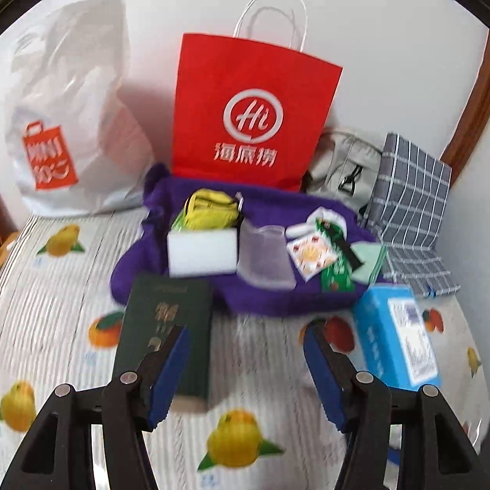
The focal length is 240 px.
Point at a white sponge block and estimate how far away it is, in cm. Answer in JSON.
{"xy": [202, 251], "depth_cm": 26.7}
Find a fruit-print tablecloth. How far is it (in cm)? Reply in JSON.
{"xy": [56, 311], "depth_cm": 21.9}
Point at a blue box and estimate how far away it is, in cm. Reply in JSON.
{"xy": [396, 334], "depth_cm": 23.4}
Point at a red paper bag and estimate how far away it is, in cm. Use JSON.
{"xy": [250, 109], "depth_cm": 28.0}
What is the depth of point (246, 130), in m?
0.31
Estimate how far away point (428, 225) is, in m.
0.42
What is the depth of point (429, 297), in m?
0.36
